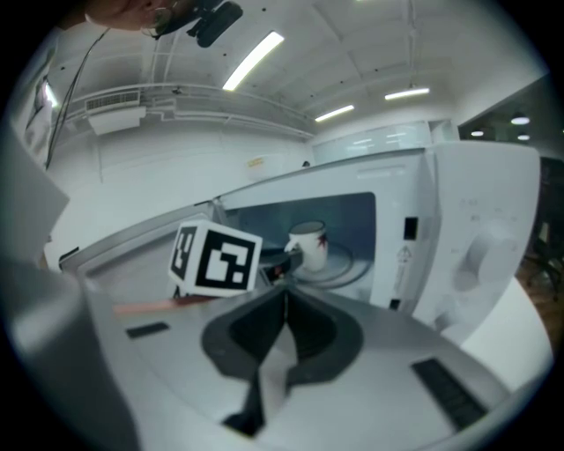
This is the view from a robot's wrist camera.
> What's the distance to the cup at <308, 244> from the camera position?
It's roughly 24.0 cm from the lens.
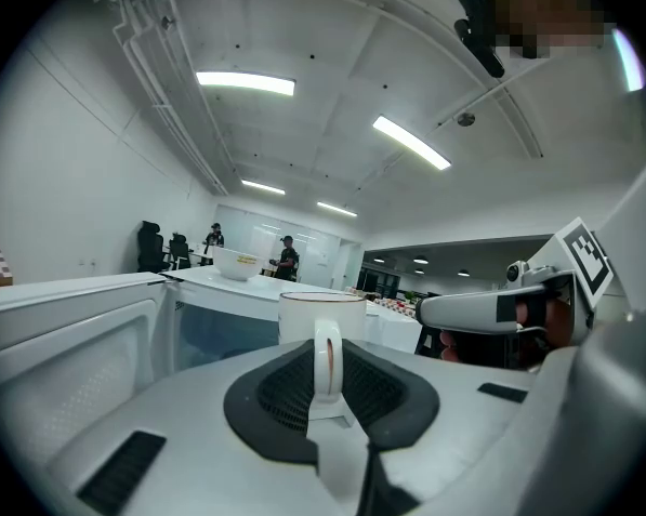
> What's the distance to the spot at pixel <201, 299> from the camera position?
It's roughly 19.1 cm from the lens.
